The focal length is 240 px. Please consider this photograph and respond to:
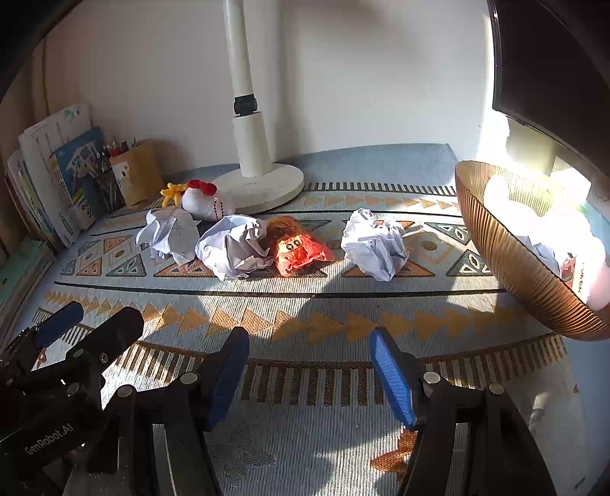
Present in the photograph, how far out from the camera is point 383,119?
12.50 inches

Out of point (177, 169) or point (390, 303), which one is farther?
point (177, 169)

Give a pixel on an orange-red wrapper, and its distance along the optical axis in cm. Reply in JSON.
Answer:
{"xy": [297, 244], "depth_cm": 19.7}

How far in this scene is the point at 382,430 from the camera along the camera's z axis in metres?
0.108

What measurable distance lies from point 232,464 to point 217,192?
23.3cm

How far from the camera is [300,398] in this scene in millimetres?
127

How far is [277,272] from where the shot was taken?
0.206 meters

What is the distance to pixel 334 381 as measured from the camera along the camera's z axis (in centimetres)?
13.4

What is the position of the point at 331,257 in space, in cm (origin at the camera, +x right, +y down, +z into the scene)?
(2.1, -1.1, 20.6)

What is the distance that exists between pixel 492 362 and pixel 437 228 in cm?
16.5

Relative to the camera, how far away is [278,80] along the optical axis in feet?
0.932

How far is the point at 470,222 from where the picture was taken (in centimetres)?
15.4

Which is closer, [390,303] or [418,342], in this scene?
[418,342]

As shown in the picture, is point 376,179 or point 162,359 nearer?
point 162,359

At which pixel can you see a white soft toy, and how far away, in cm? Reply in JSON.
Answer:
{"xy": [206, 202], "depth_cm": 21.4}

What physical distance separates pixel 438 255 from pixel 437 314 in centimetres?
7.4

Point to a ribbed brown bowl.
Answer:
(515, 260)

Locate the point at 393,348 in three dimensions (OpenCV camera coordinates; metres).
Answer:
(0.037, 0.033, 0.092)

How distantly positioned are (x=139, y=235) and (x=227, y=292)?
11.1 cm

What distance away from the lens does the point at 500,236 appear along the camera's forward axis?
4.53 inches

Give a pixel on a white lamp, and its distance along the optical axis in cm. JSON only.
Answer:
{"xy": [259, 183], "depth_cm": 31.3}
